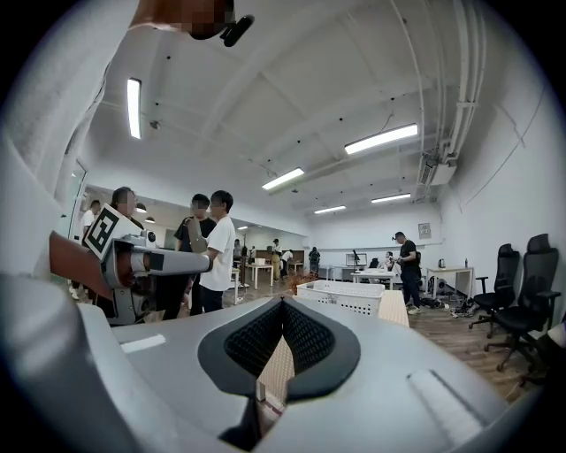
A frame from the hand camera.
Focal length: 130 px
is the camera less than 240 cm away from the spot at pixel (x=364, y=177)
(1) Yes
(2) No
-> (2) No
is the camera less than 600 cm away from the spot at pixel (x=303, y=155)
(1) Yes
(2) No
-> (1) Yes
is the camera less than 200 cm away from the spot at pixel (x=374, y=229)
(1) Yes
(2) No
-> (2) No
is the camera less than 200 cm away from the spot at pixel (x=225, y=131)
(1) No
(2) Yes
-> (1) No
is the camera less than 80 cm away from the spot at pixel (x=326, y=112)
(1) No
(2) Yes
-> (1) No
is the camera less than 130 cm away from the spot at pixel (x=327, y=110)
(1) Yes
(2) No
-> (2) No
